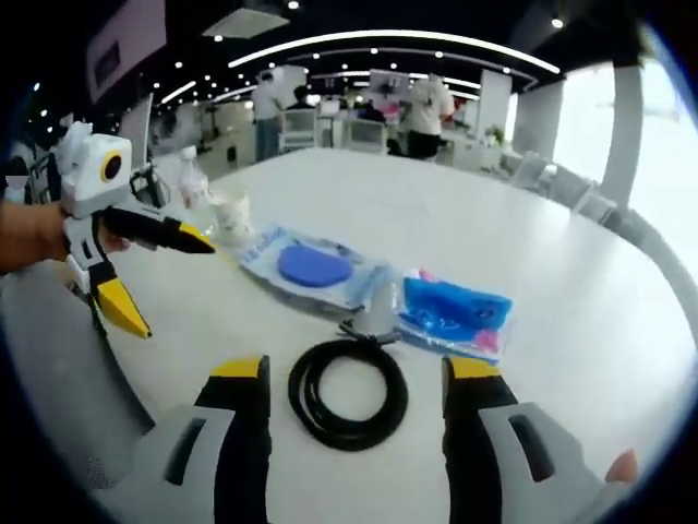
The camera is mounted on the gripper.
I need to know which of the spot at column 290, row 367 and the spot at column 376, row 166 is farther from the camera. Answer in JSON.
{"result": "spot at column 376, row 166"}
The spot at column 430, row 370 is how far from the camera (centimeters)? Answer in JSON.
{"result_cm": 20.4}
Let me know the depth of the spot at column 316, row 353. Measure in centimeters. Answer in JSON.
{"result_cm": 20.4}
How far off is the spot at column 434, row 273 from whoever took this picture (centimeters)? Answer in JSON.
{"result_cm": 33.1}
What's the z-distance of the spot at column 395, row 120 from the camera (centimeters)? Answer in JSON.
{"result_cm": 266.3}
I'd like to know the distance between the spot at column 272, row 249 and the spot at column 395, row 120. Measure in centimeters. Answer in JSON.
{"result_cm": 301.6}
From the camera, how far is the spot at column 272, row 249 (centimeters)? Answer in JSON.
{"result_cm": 34.6}
